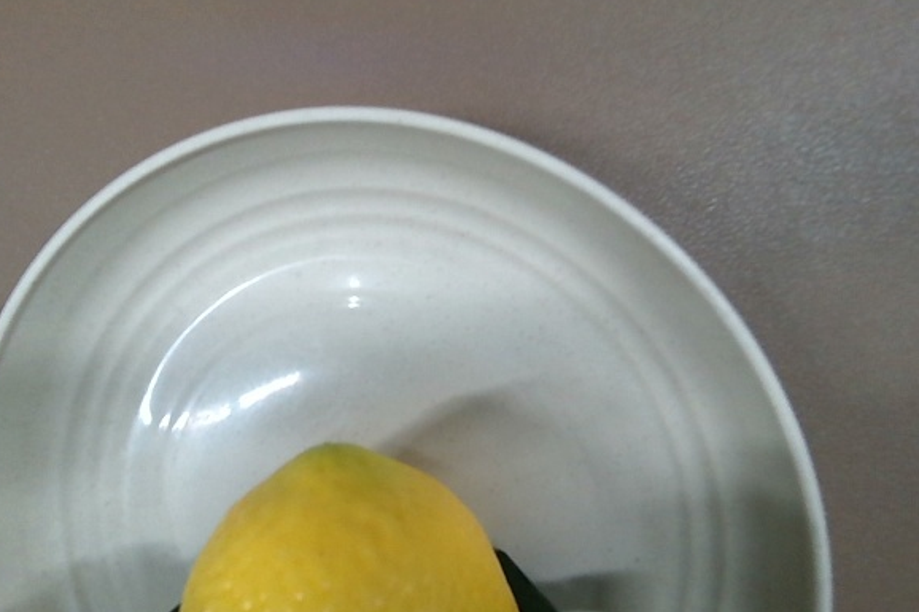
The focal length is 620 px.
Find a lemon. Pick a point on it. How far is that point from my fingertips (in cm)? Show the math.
Where the fingertips would meet: at (375, 565), depth: about 16.4 cm
Lemon: at (345, 596), depth: about 10.1 cm
Forward = object depth - fingertip depth = 10.1 - 16.4 = -6.3 cm
Right of the fingertips: about -0.1 cm
Down from the fingertips: about -1.8 cm
Distance = sqrt(forward^2 + right^2 + down^2) = sqrt((-6.3)^2 + (-0.1)^2 + (-1.8)^2) = 6.6 cm
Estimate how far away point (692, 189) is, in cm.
12.9
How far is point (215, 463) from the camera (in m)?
0.151
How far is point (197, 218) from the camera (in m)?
0.138
